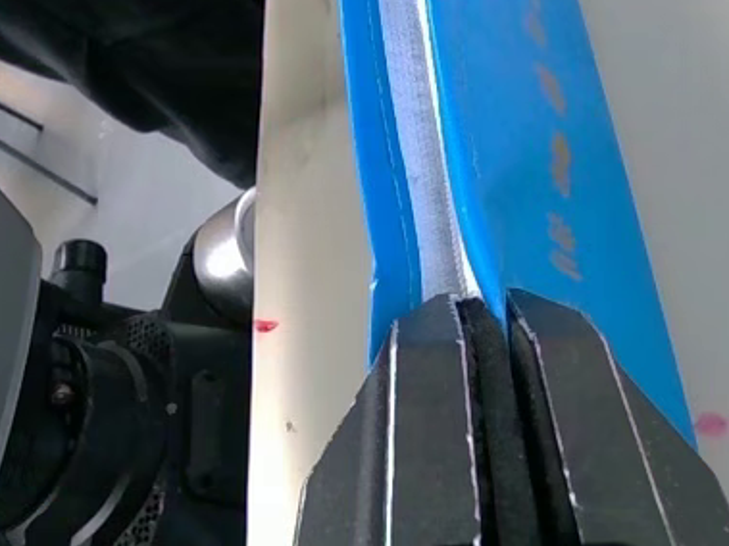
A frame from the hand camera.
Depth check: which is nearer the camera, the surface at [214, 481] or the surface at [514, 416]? The surface at [514, 416].
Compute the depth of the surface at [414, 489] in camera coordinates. Roughly 2.4 inches.
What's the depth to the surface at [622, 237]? Roughly 6.2 inches.
